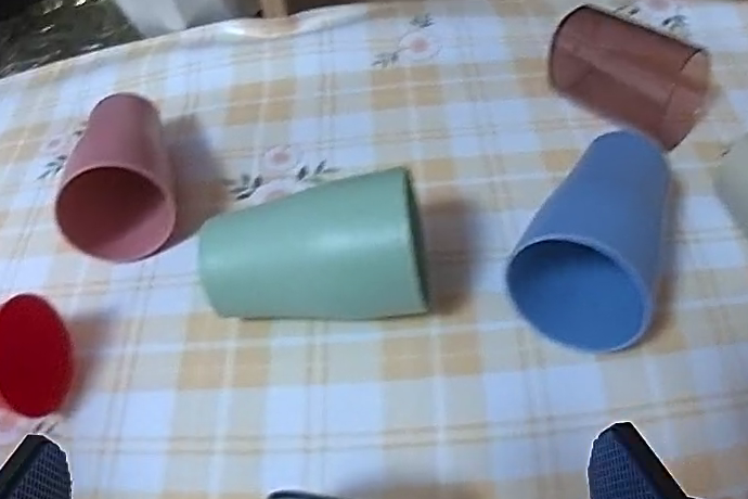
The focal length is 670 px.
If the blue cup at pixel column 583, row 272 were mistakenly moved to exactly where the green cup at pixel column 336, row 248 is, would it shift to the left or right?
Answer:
Left.
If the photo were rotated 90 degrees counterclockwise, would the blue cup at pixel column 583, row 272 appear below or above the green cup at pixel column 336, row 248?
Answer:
Above.
